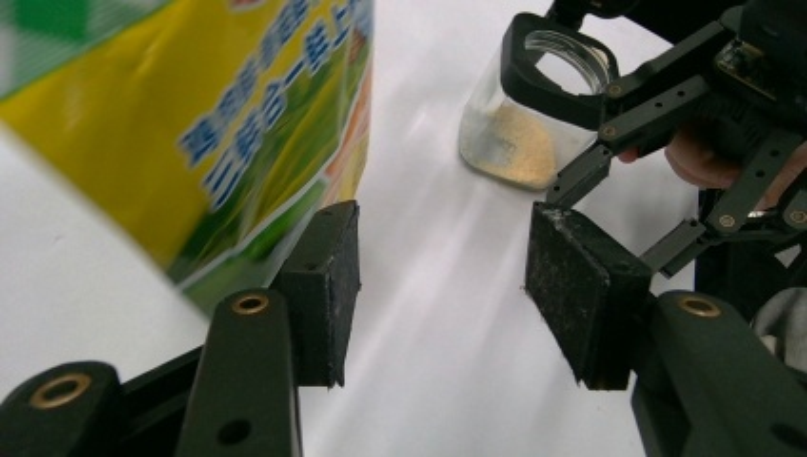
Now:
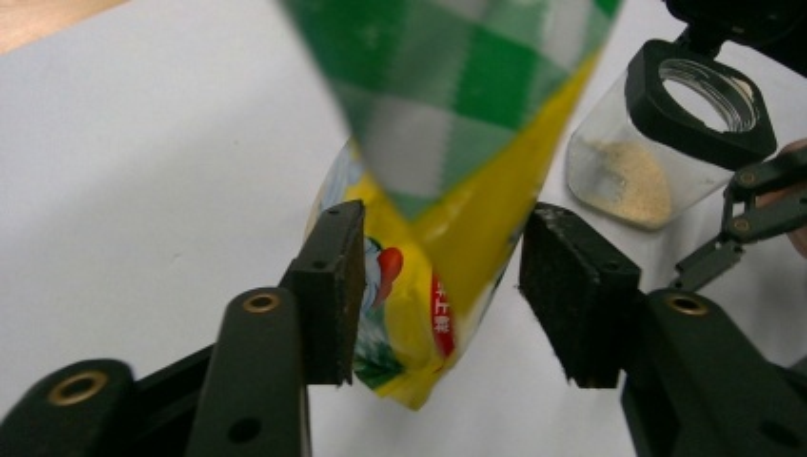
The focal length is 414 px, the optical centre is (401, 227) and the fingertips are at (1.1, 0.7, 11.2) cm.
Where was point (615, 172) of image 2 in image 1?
[506, 139]
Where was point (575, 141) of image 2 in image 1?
[469, 113]
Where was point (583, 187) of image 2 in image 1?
[475, 154]
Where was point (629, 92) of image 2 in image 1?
[503, 63]
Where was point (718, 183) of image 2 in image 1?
[584, 143]
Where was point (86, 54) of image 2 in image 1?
out of view
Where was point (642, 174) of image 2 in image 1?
[531, 141]
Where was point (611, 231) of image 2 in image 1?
[501, 192]
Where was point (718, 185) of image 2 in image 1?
[584, 144]
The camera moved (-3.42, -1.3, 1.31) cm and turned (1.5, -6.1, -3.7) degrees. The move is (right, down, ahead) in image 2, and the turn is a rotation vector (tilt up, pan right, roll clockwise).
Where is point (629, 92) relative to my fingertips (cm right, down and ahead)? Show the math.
In image 1: (503, 63)
Lens distortion: small
Without the rotation = (503, 63) rotated by (-1.5, 6.1, 3.7) degrees = (560, 79)
Parallax in x = 560 − 629 = -69 px
Pixels from centre = 560 − 401 = 159 px
Depth = (focal length × move right − pixels from centre × move ahead) ÷ parallax = (414 × (-3.42) − 159 × 1.31) ÷ (-69) = (-1415.88 − 208.29) ÷ (-69) = -1624.17 ÷ (-69) = 23.5 cm
Right of the camera = (x − centre x) × depth ÷ focal length = (629 − 401) × 23.5 ÷ 414 = 12.9 cm
Down from the camera = (y − centre y) × depth ÷ focal length = (92 − 227) × 23.5 ÷ 414 = -7.7 cm
Offset = (right, down, depth) − fingertips = (12.9, -7.7, 23.5) − (1.1, 0.7, 11.2) = (11.8, -8.4, 12.3) cm
Between the fingers? no
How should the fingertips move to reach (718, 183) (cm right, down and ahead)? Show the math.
In image 1: (584, 143)
Lens distortion: small
Without the rotation = (584, 143) rotated by (-1.5, 6.1, 3.7) degrees = (644, 164)
Parallax in x = 644 − 718 = -74 px
Pixels from centre = 644 − 401 = 243 px
Depth = (focal length × move right − pixels from centre × move ahead) ÷ parallax = (414 × (-3.42) − 243 × 1.31) ÷ (-74) = (-1415.88 − 318.33) ÷ (-74) = -1734.21 ÷ (-74) = 23.4 cm
Right of the camera ≈ 18.1 cm
Down from the camera ≈ -2.5 cm
Offset = (right, down, depth) − fingertips = (18.1, -2.5, 23.4) − (1.1, 0.7, 11.2) = (17.0, -3.2, 12.2) cm
Between the fingers? no
